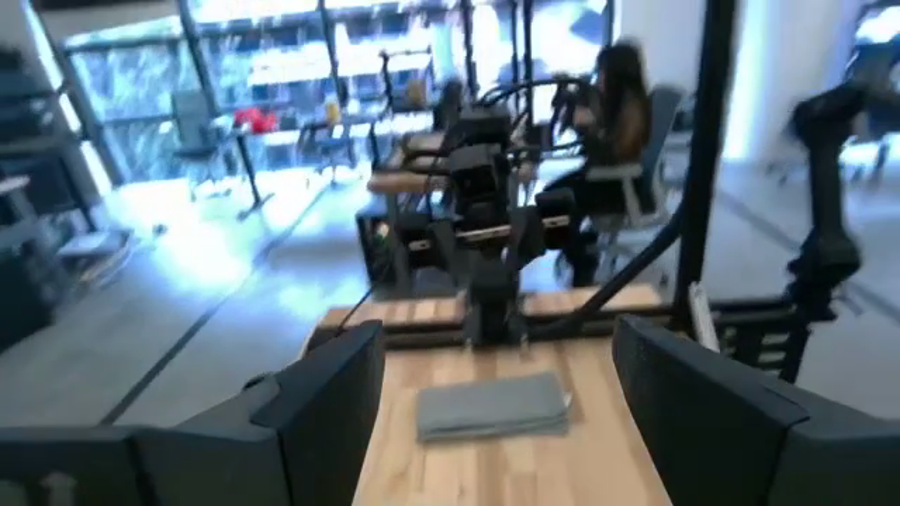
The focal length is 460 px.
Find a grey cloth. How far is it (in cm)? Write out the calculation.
Pixel: (511, 406)
Endpoints: (417, 411), (566, 402)
Apparent size = sqrt((566 - 417)^2 + (411 - 402)^2) = 149 px
Actual size: about 23.7 cm
Distance = focal length * actual size / apparent size = 460 * 23.7 / 149 = 73.2 cm
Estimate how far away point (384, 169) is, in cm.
219.6
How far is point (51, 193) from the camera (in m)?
3.50
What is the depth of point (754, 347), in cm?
87.1
